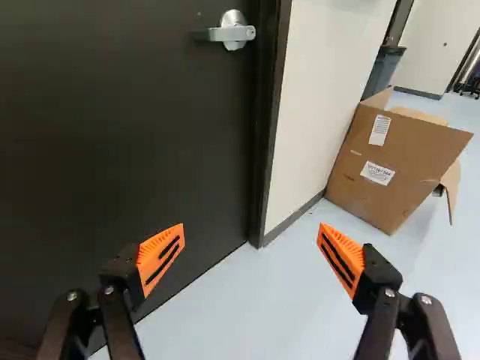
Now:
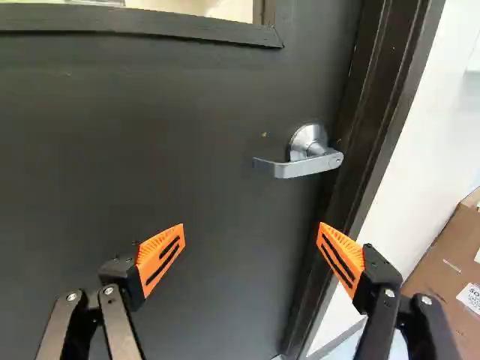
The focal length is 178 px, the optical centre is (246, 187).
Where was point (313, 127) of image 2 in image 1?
[234, 11]
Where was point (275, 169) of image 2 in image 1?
[209, 32]
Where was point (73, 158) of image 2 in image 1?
[60, 14]
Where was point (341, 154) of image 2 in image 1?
[254, 28]
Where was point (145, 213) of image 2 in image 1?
[117, 73]
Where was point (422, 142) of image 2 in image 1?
[312, 31]
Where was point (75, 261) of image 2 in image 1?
[69, 112]
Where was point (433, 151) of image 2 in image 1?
[323, 43]
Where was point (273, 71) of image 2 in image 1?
out of view
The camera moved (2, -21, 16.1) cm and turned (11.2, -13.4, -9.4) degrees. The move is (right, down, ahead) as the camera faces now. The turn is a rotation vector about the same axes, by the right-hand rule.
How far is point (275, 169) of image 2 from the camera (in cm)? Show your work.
In image 1: (209, 32)
Lens distortion: small
With the camera's turn undone = (209, 32) rotated by (-11.2, 13.4, 9.4) degrees = (273, 85)
Parallax in y = 85 − 169 = -84 px
Pixels from centre = 85 − 187 = -102 px
Depth = (focal length × move down − pixels from centre × move ahead) / parallax = (178 × (-21) − (-102) × 16.1) / (-84) = (-3738 − (-1642.2)) / (-84) = -2095.8 / (-84) = 25.0 cm
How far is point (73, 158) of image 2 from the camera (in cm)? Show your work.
In image 1: (60, 14)
Lens distortion: too large to triangulate
Estimated depth ≈ 19.2 cm
